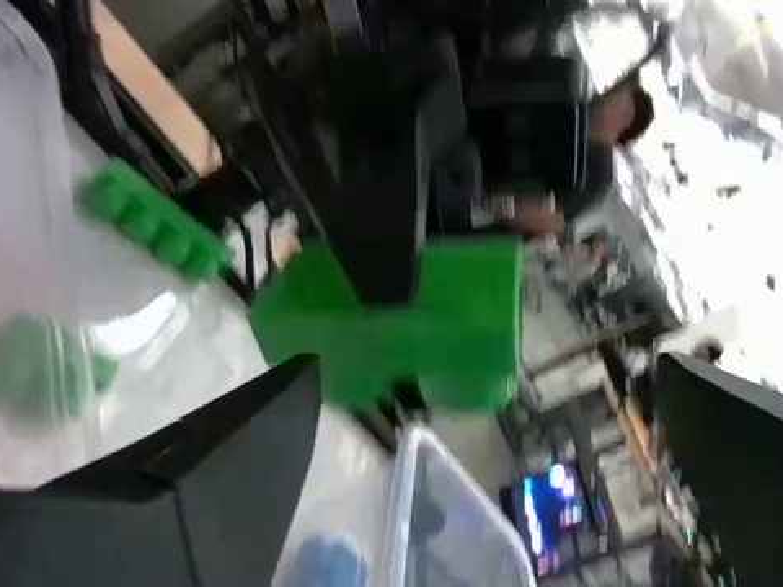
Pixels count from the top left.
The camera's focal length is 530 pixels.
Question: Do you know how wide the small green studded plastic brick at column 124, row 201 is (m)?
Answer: 0.043 m.

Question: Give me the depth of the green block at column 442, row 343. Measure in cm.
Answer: 12.1 cm.

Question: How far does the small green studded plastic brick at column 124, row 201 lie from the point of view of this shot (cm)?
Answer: 43.1 cm.

